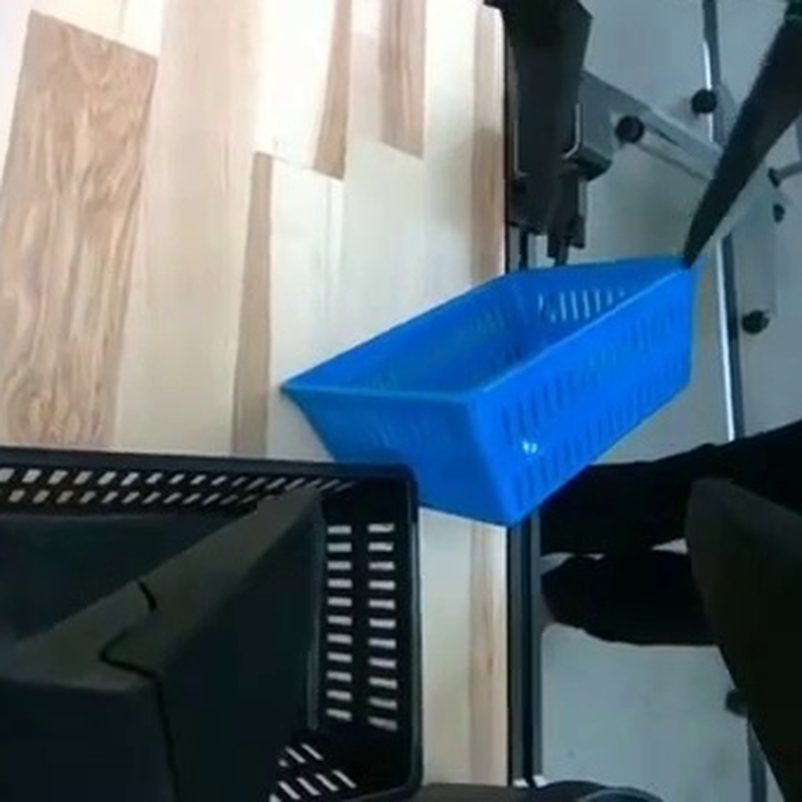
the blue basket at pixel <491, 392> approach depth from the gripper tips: 13.3 cm
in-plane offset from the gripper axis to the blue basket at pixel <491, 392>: right 0.8 cm, down 3.0 cm
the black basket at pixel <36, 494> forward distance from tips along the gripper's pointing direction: 11.2 cm
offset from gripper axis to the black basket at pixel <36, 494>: left 13.4 cm, down 5.6 cm
